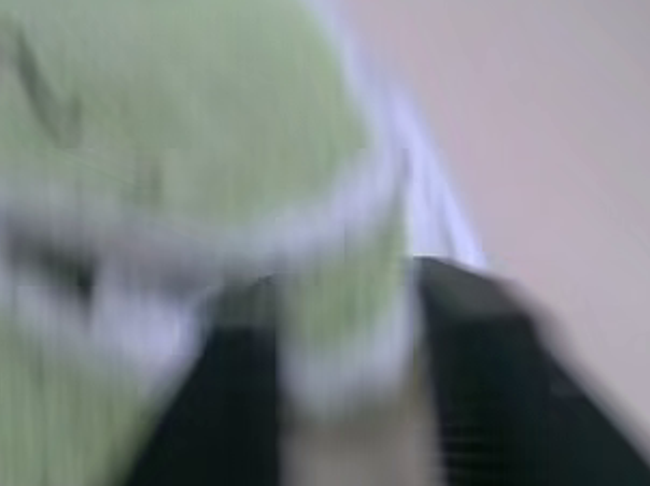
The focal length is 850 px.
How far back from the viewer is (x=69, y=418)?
0.461 ft

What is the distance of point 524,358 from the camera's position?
0.258 ft

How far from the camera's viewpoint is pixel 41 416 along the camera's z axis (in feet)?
0.468

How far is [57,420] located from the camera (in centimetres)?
14.2
